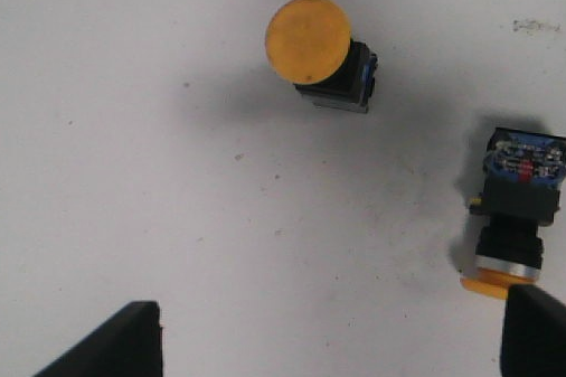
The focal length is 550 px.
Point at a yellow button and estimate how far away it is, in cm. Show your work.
Position in the image: (309, 31)
Edges: (265, 40), (349, 40)
Span in the image = 349 − 265 = 84 px
Physical span ≈ 3.6 cm
Distance = focal length × physical span / span in the image = 550 × 3.6 / 84 = 23.6 cm
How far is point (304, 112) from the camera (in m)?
0.30
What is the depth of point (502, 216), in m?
0.25
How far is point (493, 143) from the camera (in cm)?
25.3
